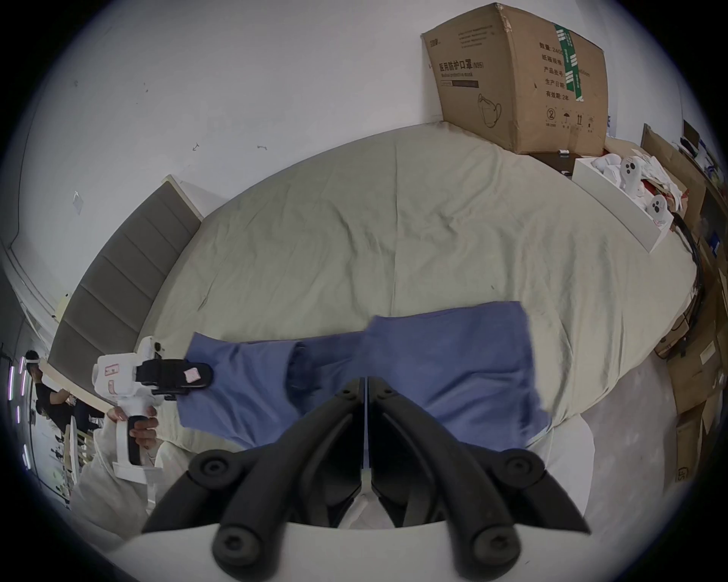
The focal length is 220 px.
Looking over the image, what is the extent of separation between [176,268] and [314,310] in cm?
86.3

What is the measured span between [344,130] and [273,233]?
0.74 m

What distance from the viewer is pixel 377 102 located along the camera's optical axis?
765mm

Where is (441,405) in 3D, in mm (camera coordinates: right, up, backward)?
(76, -111, -181)

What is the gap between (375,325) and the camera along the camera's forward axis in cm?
25.9

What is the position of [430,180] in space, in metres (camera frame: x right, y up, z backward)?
(0.156, 0.259, -0.445)

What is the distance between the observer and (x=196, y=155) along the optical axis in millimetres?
781

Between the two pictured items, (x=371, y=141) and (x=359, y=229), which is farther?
(x=371, y=141)

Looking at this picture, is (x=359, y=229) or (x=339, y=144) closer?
(x=359, y=229)

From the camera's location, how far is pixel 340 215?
456 mm

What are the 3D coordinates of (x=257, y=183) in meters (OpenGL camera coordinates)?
(-0.563, 0.571, -0.964)

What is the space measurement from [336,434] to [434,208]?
15.81 inches

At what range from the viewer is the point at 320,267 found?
0.37 meters

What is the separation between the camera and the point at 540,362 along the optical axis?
177 millimetres

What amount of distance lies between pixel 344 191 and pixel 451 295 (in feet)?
1.36

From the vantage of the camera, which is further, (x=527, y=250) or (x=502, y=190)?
(x=502, y=190)

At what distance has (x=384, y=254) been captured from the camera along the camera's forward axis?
1.120 ft

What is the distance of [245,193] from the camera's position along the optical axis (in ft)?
3.06

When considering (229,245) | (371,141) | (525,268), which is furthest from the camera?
(371,141)

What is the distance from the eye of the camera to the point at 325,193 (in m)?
0.56

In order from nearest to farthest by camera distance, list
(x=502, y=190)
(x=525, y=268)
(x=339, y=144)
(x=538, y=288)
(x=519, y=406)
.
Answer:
(x=519, y=406) < (x=538, y=288) < (x=525, y=268) < (x=502, y=190) < (x=339, y=144)

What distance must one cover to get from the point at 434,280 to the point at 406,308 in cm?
5.6

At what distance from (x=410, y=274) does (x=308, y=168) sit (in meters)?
0.74
